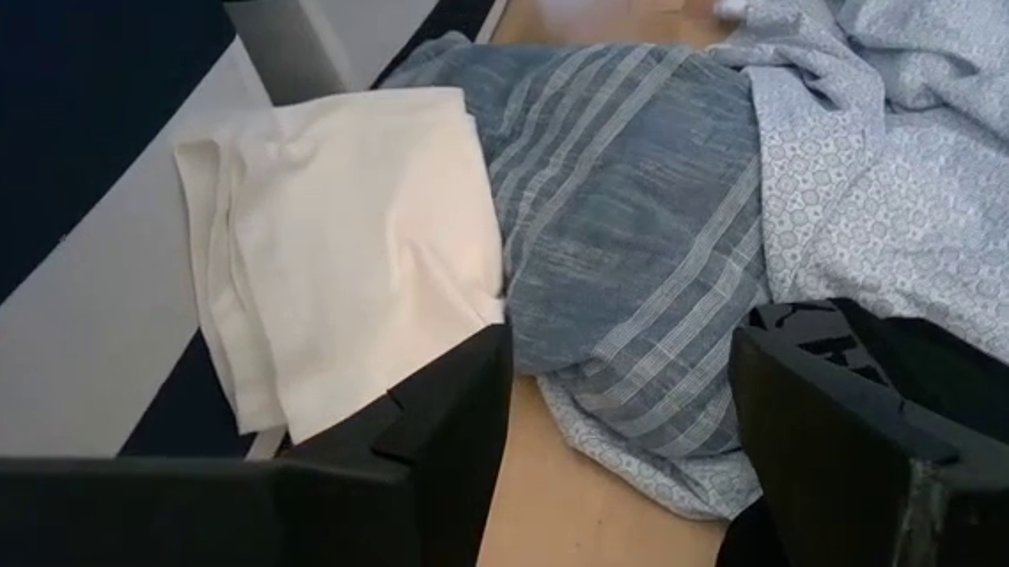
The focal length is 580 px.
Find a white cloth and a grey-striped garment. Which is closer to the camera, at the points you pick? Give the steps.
White cloth: at (344, 233), depth ≈ 23.4 cm
Grey-striped garment: at (616, 124), depth ≈ 26.6 cm
Depths: 23.4 < 26.6
Closer to the camera: white cloth
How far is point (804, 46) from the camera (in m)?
0.36
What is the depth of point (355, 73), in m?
0.29
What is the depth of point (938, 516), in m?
0.05
